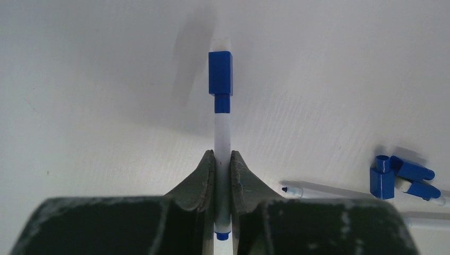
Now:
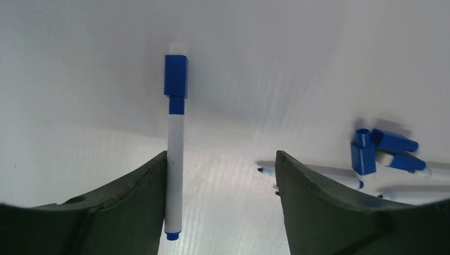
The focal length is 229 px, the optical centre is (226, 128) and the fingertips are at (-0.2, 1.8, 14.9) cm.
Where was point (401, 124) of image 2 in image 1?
[418, 153]
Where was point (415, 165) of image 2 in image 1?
[431, 193]
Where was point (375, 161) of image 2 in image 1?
[394, 187]
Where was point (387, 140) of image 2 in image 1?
[406, 167]
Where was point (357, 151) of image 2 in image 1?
[378, 176]
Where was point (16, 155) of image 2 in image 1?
[51, 162]
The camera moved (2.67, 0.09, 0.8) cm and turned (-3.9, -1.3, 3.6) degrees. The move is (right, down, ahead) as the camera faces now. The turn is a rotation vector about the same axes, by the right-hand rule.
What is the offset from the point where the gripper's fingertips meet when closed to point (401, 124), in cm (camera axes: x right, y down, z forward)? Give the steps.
In image 1: (418, 153)
Lens distortion: small
With the camera's turn undone = (418, 153) rotated by (3.9, 1.3, -3.6) degrees = (427, 125)
Shift in x = 427 - 401 = 26 px
Pixels from centre = 427 - 226 = 201 px
Depth = (focal length · move right - pixels from centre · move ahead) / shift = (229 · 2.67 - 201 · 0.8) / 26 = (611.43 - 160.8) / 26 = 450.63 / 26 = 17.3 cm
Right of the camera ≈ 13.5 cm
Down from the camera ≈ -0.3 cm
Offset = (right, down, depth) - fingertips = (13.5, -0.3, 17.3) - (-0.2, 1.8, 14.9) = (13.7, -2.1, 2.4) cm
Is that point where the fingertips would close? no
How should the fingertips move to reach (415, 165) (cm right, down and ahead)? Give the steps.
In image 1: (431, 193)
Lens distortion: small
With the camera's turn undone = (431, 193) rotated by (3.9, 1.3, -3.6) degrees = (441, 164)
Shift in x = 441 - 415 = 26 px
Pixels from centre = 441 - 226 = 215 px
Depth = (focal length · move right - pixels from centre · move ahead) / shift = (229 · 2.67 - 215 · 0.8) / 26 = (611.43 - 172) / 26 = 439.43 / 26 = 16.9 cm
Right of the camera ≈ 14.2 cm
Down from the camera ≈ 2.8 cm
Offset = (right, down, depth) - fingertips = (14.2, 2.8, 16.9) - (-0.2, 1.8, 14.9) = (14.4, 1.0, 2.0) cm
Is that point where the fingertips would close? no
